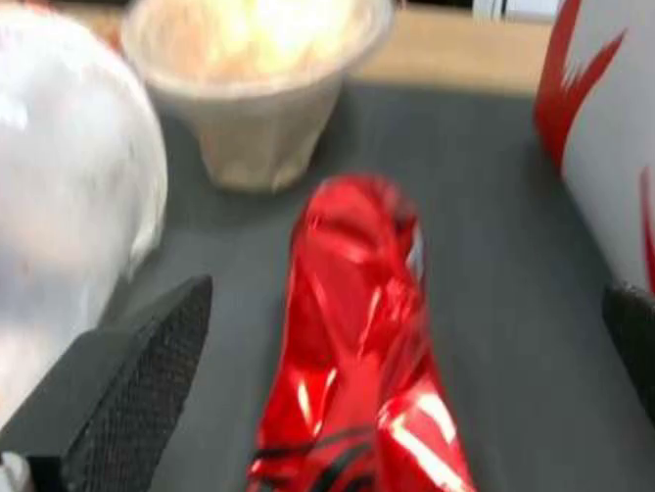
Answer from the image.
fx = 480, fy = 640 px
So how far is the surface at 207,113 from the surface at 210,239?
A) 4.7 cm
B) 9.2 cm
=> A
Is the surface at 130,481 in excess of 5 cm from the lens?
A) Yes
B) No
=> A
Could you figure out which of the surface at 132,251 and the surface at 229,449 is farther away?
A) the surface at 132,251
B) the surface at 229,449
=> A
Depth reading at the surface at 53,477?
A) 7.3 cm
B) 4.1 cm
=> A
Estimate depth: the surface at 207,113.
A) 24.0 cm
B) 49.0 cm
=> A
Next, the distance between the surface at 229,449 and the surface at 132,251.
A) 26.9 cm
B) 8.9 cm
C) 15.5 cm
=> B
